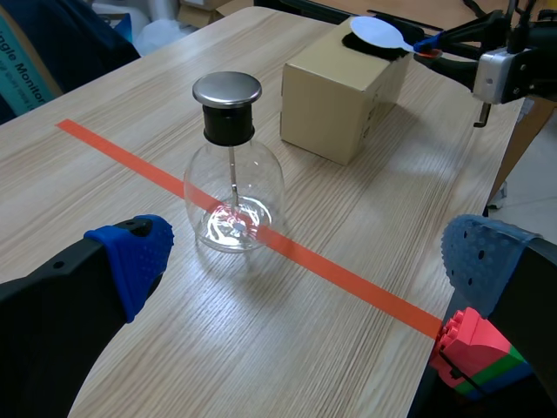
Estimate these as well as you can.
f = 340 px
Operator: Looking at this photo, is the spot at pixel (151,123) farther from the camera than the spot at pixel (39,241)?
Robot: yes
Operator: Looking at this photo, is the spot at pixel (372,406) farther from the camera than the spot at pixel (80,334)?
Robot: yes
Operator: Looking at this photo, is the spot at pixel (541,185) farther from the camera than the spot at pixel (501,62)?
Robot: yes
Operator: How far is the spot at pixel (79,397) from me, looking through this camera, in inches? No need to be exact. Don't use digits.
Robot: ten inches
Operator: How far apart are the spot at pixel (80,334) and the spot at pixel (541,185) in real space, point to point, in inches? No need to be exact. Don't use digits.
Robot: seventy-three inches
